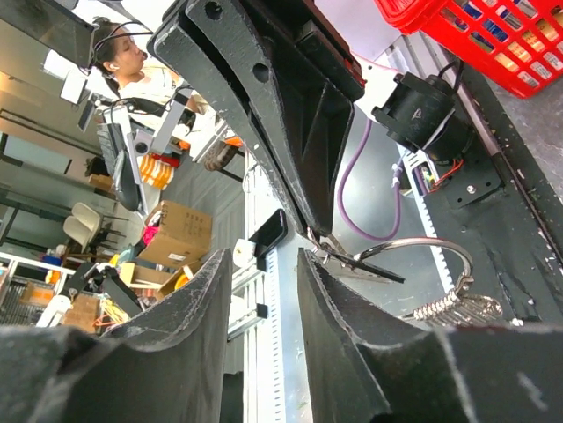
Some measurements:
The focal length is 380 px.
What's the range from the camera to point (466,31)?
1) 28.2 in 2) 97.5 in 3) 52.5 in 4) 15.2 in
4
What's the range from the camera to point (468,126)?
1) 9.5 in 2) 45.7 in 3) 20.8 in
3
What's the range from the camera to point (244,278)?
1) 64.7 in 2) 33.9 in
2
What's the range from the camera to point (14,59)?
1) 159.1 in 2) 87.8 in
1
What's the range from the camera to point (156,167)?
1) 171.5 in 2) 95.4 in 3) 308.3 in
1
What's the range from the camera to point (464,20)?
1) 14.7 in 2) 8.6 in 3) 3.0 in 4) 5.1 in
1
